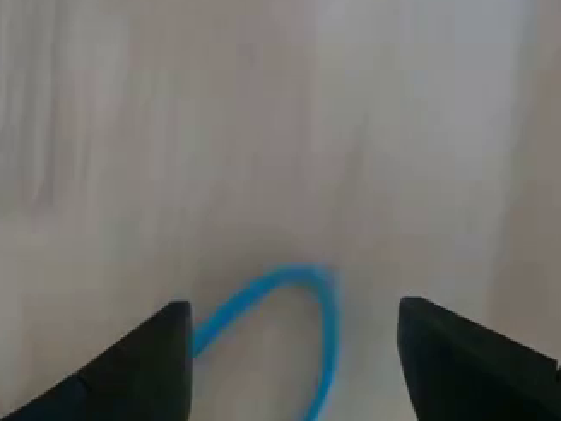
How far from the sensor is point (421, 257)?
0.133 meters

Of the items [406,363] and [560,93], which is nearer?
[406,363]

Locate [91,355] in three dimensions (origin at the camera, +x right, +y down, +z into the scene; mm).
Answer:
(-50, 38, 141)

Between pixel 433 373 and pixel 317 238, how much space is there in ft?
0.164

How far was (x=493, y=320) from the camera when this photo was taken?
0.133 metres

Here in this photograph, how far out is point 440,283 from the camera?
13.3cm

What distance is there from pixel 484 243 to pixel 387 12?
58 millimetres

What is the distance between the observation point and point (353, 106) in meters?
0.131

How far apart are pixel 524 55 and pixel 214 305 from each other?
0.302 feet

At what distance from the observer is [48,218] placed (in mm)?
139

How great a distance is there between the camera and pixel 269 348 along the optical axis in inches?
5.41

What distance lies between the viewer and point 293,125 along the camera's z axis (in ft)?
0.434

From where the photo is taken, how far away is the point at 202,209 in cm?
13.6

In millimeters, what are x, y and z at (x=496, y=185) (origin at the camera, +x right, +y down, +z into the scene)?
(49, -6, 130)

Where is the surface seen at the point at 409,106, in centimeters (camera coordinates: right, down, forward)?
(2.9, -2.4, 13.0)

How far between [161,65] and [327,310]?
0.235ft

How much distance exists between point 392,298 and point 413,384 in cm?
3.5

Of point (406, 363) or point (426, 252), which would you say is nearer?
point (406, 363)

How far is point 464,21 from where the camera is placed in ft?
0.419

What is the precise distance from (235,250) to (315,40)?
53mm

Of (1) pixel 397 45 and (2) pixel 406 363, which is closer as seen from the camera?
(2) pixel 406 363
